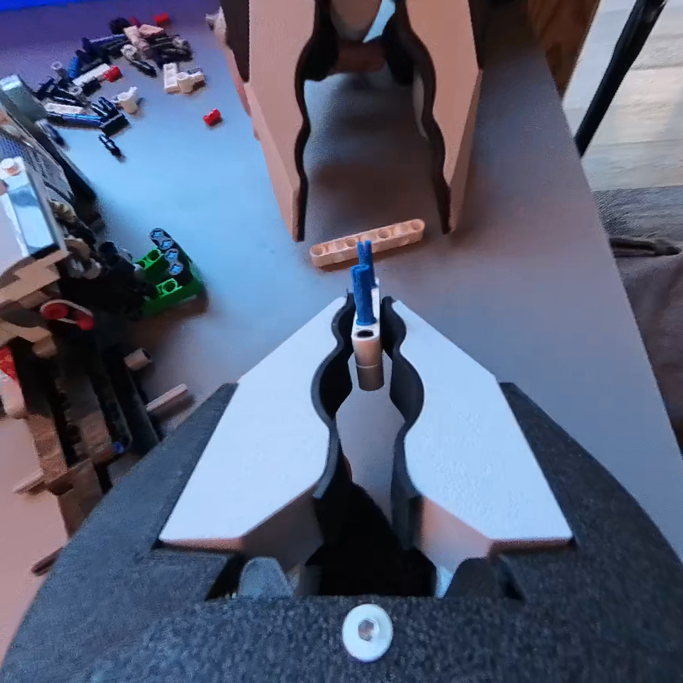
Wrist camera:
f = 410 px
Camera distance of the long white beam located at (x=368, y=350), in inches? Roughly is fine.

4 in from the camera.

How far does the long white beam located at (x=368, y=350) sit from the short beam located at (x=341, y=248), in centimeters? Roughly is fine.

About 10 cm.

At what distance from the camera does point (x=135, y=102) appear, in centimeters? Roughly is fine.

Close to 26 cm.

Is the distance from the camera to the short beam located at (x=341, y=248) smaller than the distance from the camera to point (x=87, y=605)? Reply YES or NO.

NO

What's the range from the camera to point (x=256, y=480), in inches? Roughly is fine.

I'd say 3 in.

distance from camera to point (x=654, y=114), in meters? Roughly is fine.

The camera is 1.18 m from point (x=654, y=114).

